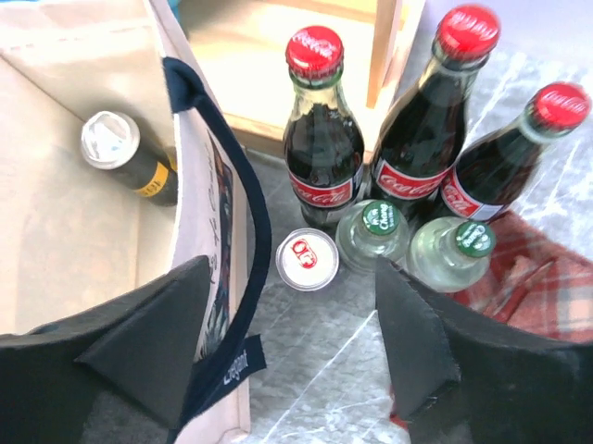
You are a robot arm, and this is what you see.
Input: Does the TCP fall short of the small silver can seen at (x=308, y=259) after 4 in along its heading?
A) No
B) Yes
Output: A)
